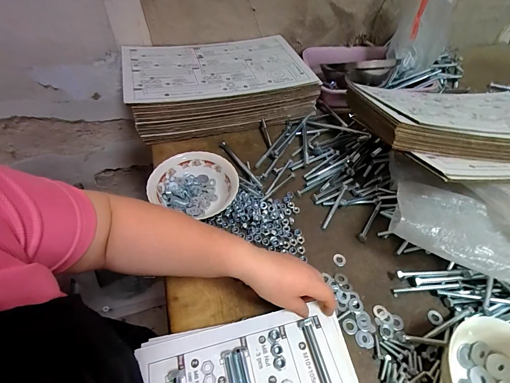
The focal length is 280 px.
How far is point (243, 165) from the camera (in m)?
0.550
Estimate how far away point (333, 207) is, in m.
0.490
